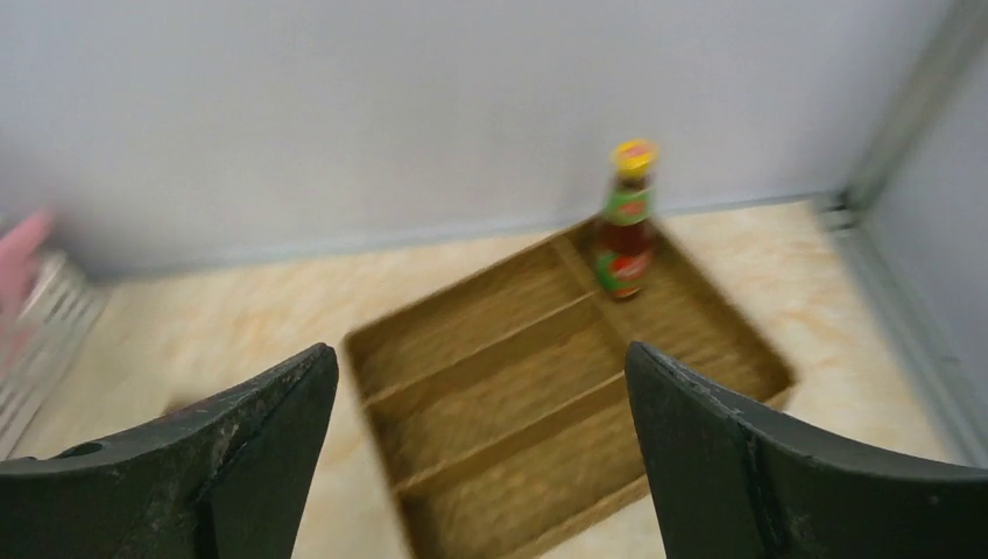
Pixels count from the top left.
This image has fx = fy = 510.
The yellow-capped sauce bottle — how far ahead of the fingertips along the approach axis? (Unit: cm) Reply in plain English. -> About 24.9 cm.
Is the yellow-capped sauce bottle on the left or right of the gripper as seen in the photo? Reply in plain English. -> Right, no doubt.
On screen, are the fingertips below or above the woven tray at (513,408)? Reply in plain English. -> The fingertips appear above the woven tray at (513,408) in the frame.
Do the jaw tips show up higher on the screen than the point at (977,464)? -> Yes.
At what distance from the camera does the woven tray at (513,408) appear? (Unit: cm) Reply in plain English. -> That's 49.7 cm.
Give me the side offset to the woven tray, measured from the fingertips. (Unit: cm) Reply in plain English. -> Maybe 2.3 cm to the right.
